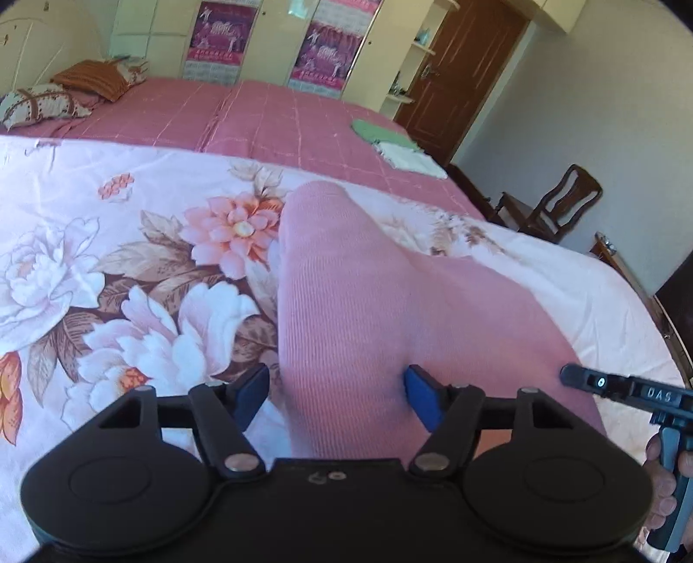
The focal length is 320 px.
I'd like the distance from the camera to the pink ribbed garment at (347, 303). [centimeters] 15.1
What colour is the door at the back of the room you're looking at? Brown
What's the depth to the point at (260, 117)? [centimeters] 104.2
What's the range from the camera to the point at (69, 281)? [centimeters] 14.9
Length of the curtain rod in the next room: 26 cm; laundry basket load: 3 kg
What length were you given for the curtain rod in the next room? 26 cm
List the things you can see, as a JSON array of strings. ["pink garment", "floral sheet", "pink bed cover", "pillows", "posters", "cupboards", "green folded cloth", "white folded cloth", "wooden door", "wooden chair", "black and blue grippers", "hand"]
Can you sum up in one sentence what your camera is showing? A pink garment is held up in front of my gripper over a bed with a flower-printed sheet, with another bed, a wooden chair and a door in the room behind.
